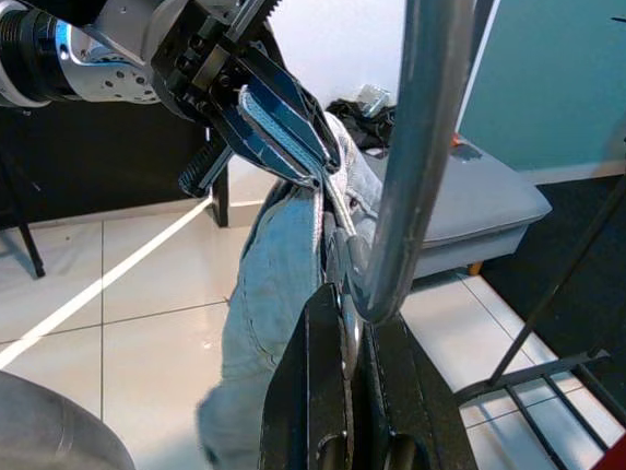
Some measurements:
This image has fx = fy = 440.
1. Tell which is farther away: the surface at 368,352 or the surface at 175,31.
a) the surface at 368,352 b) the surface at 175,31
b)
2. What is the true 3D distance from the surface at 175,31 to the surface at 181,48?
0.8cm.
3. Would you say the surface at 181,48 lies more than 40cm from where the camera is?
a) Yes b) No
b)
